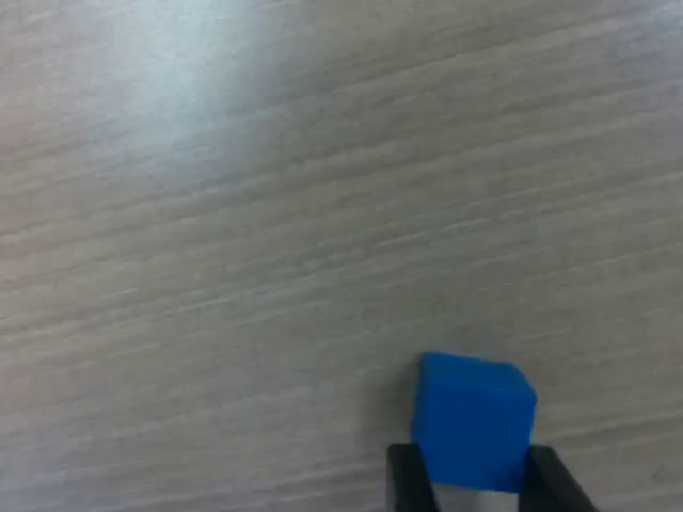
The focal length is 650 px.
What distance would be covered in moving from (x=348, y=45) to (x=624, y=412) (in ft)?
0.40

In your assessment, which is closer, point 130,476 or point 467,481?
point 467,481

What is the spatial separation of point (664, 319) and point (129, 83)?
15.5cm

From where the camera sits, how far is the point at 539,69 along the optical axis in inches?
6.66

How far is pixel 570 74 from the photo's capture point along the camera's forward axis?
169 mm

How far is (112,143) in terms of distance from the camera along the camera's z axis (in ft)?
0.59

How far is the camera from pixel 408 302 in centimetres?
17.8

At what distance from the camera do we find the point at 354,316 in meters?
0.18

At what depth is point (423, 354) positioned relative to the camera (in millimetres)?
179

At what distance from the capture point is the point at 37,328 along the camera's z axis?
186mm

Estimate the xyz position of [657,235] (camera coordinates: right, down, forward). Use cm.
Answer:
(8.3, -0.6, 17.2)

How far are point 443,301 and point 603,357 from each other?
0.04 metres

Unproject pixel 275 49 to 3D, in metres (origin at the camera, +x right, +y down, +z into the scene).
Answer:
(-0.017, -0.055, 0.173)

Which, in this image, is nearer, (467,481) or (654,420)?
(467,481)

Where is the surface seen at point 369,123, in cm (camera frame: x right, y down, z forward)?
(0.8, -3.6, 17.3)

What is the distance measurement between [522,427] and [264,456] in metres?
0.07

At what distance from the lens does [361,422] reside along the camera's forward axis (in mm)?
183

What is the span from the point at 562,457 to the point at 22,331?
155 millimetres

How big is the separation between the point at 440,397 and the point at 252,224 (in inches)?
2.68

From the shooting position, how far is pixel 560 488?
5.47 inches
